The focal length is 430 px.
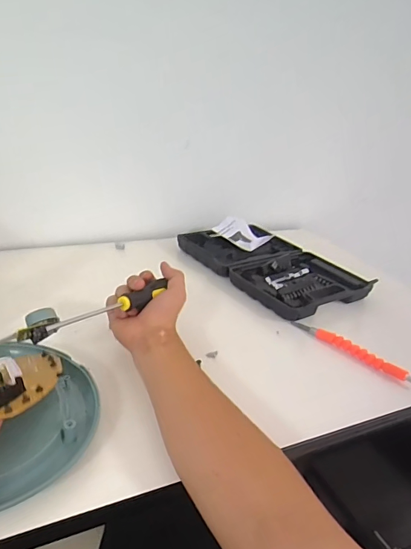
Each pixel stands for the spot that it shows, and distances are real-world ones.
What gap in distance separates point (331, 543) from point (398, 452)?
0.556 m

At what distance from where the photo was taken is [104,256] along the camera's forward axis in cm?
83.2

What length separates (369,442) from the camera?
2.606 feet

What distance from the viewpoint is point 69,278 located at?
0.742 meters

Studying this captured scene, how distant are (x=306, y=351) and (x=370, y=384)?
0.309 feet

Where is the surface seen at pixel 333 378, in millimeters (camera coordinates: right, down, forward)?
(172, 140, 574)

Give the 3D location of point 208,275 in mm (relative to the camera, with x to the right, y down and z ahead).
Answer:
(5, 3, 783)

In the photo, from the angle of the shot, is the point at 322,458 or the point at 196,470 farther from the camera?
the point at 322,458

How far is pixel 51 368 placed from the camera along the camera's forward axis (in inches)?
17.80

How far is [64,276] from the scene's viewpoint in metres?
0.751

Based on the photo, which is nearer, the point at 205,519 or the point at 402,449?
the point at 205,519

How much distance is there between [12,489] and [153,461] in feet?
0.422

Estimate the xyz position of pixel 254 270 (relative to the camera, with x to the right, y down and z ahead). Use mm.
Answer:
(88, -4, 796)

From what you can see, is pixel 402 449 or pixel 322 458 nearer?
pixel 402 449

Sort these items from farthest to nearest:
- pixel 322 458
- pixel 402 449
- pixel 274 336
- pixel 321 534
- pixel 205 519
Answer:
pixel 322 458 > pixel 402 449 > pixel 274 336 > pixel 205 519 > pixel 321 534

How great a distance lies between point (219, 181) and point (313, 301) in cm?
52.3

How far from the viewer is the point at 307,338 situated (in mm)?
641

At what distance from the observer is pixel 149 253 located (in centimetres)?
85.1

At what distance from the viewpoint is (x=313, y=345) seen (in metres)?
0.624

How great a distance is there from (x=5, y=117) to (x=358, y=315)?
2.958 ft

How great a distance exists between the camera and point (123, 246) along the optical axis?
87.0 cm

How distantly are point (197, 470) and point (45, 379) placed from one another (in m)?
0.177

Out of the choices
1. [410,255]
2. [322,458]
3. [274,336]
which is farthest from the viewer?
[410,255]
